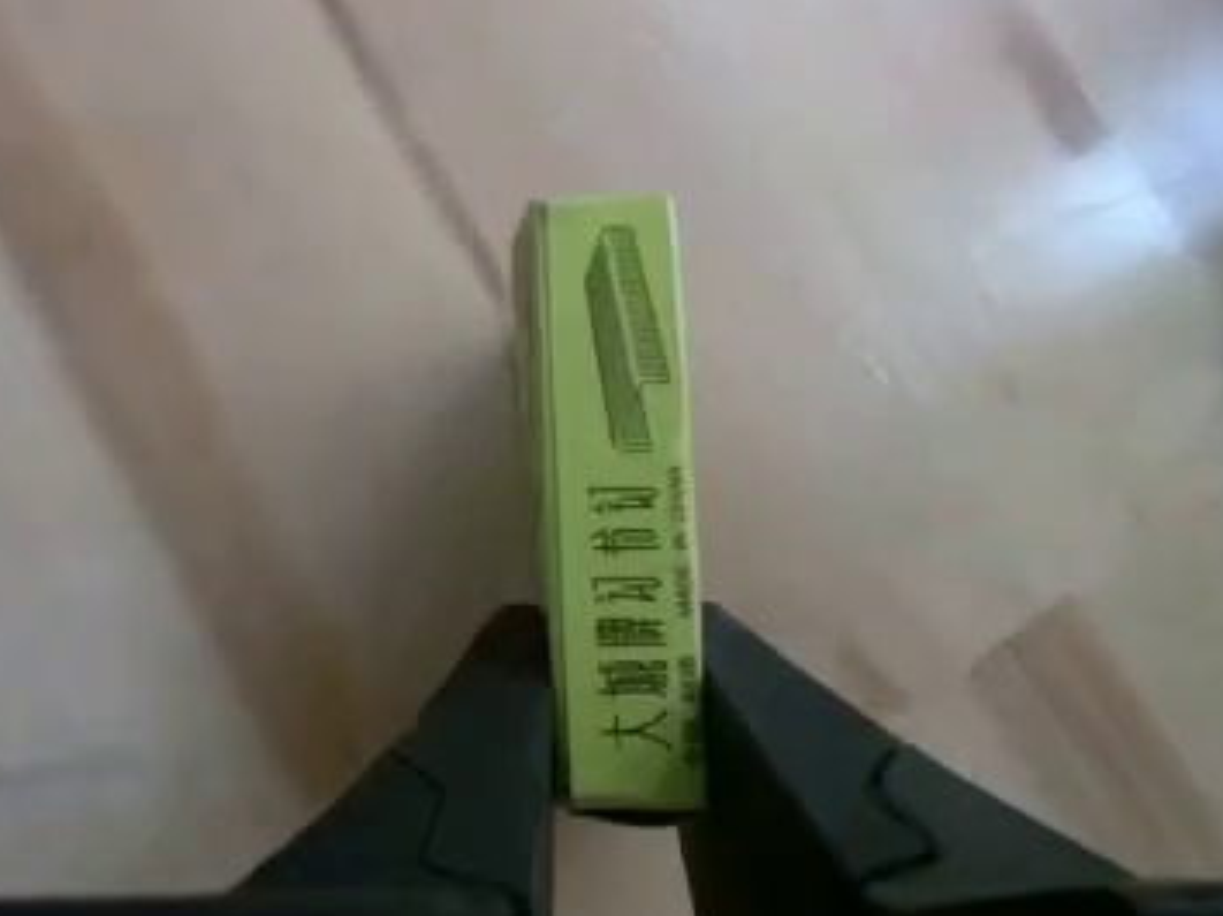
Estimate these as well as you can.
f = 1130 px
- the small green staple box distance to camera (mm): 93
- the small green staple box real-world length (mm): 49
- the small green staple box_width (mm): 12
